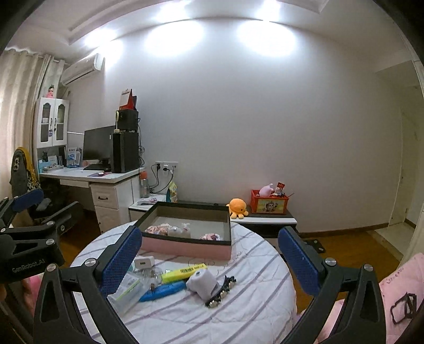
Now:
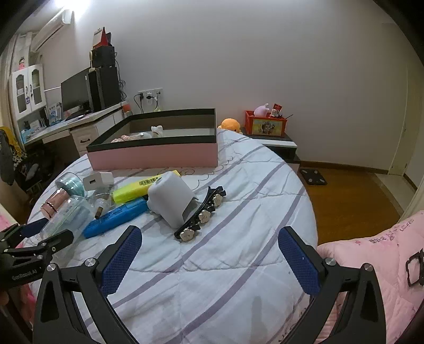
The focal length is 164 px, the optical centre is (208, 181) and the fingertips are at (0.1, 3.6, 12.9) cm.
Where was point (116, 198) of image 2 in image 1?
[165, 278]
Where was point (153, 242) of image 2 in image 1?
[191, 307]
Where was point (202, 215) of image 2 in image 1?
[222, 294]
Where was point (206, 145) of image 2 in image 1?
[223, 246]
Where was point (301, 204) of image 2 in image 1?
[284, 286]
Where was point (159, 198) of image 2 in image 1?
[199, 285]
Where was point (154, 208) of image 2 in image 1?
[192, 288]
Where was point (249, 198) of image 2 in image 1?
[250, 283]
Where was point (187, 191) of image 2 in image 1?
[213, 280]
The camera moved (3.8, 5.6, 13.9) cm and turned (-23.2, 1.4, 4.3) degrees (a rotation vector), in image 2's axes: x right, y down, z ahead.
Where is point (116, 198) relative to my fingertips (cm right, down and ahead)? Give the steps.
In image 1: (165, 278)
Lens distortion: too large to triangulate
Depth by eye ≈ 19.6 cm
Right of the camera ≈ -12.4 cm
Down from the camera ≈ 2.3 cm
Offset = (right, down, depth) − fingertips = (-12.4, 2.3, 19.6) − (0.1, 3.6, 12.9) = (-12.5, -1.3, 6.7) cm
Between the fingers? no
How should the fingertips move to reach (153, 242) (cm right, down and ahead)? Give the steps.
In image 1: (191, 307)
Lens distortion: too large to triangulate
Depth by eye ≈ 16.6 cm
Right of the camera ≈ -6.2 cm
Down from the camera ≈ 6.8 cm
Offset = (right, down, depth) − fingertips = (-6.2, 6.8, 16.6) − (0.1, 3.6, 12.9) = (-6.3, 3.2, 3.7) cm
Between the fingers? no
